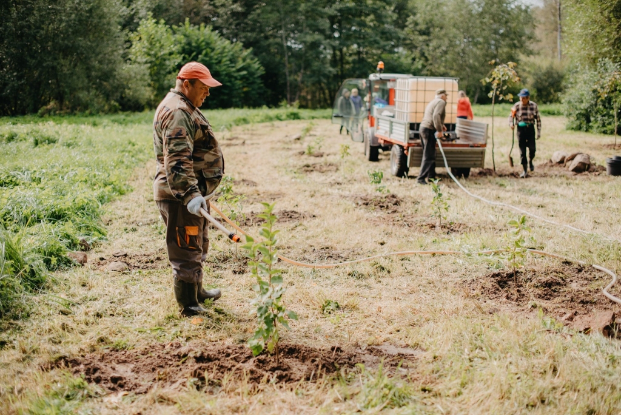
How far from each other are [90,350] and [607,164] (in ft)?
34.4

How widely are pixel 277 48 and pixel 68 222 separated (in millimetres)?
33109

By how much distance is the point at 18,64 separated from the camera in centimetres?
2011

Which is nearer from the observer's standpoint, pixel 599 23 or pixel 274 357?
pixel 274 357

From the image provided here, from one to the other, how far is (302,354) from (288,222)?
363 cm

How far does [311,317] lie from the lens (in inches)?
168

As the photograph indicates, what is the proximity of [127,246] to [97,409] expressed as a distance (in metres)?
3.36

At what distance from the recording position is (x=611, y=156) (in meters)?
12.9

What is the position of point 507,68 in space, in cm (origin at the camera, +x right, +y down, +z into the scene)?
(449, -317, 1148)

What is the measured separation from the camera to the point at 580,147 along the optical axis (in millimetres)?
14695

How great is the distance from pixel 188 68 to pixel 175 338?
81.6 inches

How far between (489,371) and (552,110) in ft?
97.6

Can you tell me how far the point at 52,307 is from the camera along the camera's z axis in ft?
14.1

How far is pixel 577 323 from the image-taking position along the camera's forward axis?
395 centimetres

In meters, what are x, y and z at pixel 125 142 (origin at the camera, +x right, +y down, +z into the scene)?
(-4.80, -1.68, 13.08)

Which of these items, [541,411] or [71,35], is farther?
[71,35]

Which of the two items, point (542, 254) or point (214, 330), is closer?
point (214, 330)

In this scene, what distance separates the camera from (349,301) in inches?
178

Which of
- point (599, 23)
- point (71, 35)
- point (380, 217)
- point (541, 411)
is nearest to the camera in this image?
point (541, 411)

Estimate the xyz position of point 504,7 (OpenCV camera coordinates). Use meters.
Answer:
(15.11, -15.54, 39.16)

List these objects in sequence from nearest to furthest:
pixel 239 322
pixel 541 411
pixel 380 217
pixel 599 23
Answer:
1. pixel 541 411
2. pixel 239 322
3. pixel 380 217
4. pixel 599 23

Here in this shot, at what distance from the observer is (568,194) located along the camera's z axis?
8.84 metres

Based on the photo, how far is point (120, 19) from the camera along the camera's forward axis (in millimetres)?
23516
